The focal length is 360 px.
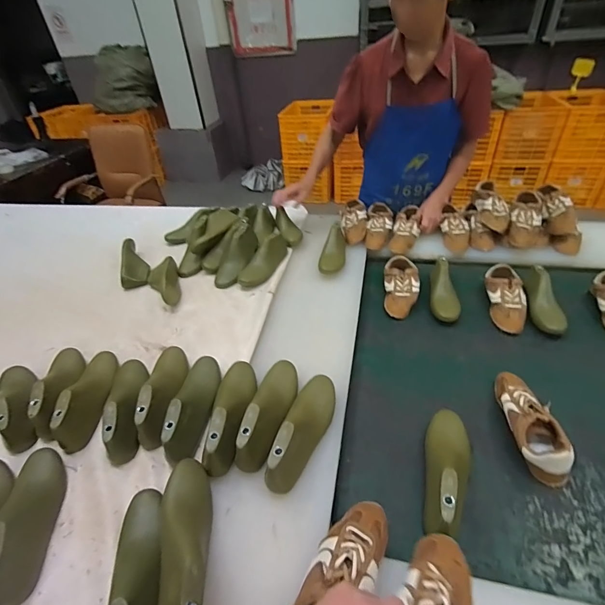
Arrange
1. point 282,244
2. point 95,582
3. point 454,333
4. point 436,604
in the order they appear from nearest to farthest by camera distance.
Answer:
point 436,604
point 95,582
point 454,333
point 282,244

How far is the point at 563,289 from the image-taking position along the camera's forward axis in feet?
3.264

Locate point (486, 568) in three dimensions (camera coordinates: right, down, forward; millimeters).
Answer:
(275, 399, 535)

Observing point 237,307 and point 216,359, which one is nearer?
point 216,359

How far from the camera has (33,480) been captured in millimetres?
601

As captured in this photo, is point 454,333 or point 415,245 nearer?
point 454,333

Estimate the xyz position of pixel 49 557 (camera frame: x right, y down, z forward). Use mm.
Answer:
(-374, 378, 528)

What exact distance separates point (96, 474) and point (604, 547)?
0.840 meters

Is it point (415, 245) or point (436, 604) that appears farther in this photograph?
point (415, 245)

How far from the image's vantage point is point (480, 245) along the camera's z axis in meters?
1.109

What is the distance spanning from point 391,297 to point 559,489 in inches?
21.35

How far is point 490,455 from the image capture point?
0.658 metres

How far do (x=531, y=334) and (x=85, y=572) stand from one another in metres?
1.009

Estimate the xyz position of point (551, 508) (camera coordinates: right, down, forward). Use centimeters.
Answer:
(40.8, 33.8, 58.5)

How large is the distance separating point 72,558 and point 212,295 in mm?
652

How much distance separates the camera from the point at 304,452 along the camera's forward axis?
0.616 m

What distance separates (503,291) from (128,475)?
0.956 m

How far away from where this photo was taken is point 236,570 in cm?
51.1

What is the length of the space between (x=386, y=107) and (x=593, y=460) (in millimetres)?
1027

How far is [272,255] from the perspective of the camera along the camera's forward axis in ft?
3.639

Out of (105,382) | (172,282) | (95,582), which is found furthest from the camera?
(172,282)

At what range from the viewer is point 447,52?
39.74 inches

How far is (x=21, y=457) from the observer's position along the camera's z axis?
0.685 metres
